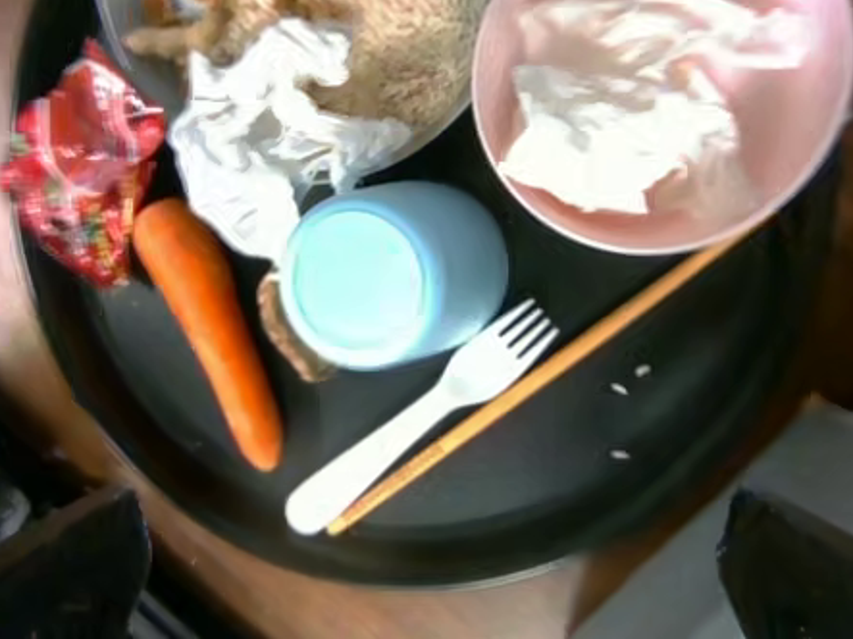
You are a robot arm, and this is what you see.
**Would the part of the bowl seen at (790, 102) be in the half of this photo touching the neighbouring image if the neighbour went on the left?**
no

**If you covered the left half of this photo with your hand, would most of the bowl seen at (790, 102) still be visible?**
yes

